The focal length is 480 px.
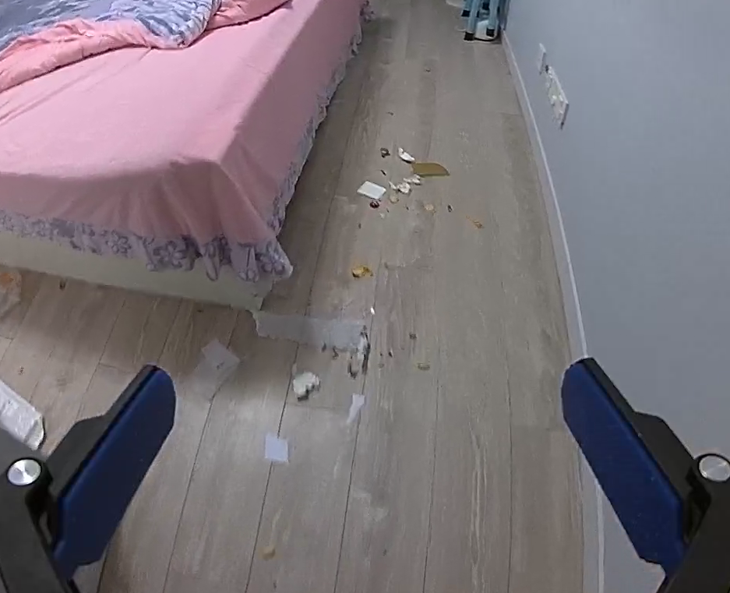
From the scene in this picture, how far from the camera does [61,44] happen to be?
3.765 ft

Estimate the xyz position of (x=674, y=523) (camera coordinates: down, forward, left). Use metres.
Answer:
(0.043, 0.066, -0.055)

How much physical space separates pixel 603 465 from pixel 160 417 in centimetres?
10.5

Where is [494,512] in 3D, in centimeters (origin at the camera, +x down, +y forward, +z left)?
(44.7, 88.5, -26.0)

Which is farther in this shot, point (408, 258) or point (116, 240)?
point (408, 258)

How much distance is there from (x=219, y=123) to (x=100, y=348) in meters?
0.664

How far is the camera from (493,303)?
3.915 ft

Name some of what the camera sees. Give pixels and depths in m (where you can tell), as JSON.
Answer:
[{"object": "white paper square", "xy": [277, 447], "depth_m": 0.974}, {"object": "clear plastic wrapper", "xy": [310, 329]}, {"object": "crumpled tissue", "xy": [305, 385], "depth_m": 1.061}, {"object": "white packet", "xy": [6, 408], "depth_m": 0.966}, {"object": "pink bed", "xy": [98, 114], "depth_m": 0.906}]

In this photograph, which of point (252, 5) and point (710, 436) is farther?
point (252, 5)

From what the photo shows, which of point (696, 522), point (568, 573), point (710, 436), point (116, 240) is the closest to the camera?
point (696, 522)

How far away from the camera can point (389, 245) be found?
1.308 m

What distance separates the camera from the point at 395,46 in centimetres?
207.7

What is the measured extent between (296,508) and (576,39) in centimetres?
137.1

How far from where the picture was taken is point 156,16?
113.9 cm

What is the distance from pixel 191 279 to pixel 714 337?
1.103 meters

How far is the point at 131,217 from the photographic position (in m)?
0.887

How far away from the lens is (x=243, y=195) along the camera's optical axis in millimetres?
887

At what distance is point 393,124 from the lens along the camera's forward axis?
5.447ft
